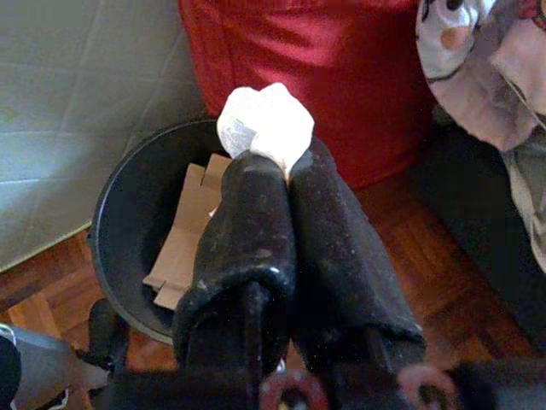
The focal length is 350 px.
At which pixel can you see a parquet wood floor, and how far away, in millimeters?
(435,266), 675 millimeters

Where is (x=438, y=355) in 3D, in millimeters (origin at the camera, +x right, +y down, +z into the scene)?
(313, 283, 635)

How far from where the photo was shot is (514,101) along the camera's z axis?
1.186 feet

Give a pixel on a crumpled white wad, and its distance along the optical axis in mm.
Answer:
(265, 125), 81 mm

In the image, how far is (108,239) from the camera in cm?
44.3

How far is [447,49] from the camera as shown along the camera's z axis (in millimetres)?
346

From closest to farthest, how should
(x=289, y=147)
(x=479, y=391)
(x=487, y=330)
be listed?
1. (x=479, y=391)
2. (x=289, y=147)
3. (x=487, y=330)

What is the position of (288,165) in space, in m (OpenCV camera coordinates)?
(0.004, -0.008, 0.074)

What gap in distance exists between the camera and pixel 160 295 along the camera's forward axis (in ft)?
1.618

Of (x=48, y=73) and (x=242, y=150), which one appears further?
(x=48, y=73)

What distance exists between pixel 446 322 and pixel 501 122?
1.360 ft

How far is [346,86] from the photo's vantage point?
417mm

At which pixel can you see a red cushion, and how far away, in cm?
[316,63], 36.7 cm

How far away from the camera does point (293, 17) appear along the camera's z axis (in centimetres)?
29.6

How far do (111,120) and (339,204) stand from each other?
0.506 metres

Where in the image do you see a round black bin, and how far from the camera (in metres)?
(115, 243), 0.456 metres

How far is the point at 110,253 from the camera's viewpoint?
0.444 metres

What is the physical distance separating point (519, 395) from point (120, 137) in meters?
0.569

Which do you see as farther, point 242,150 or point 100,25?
point 100,25

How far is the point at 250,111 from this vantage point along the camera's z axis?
0.280 ft

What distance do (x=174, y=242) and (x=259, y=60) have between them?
0.317m
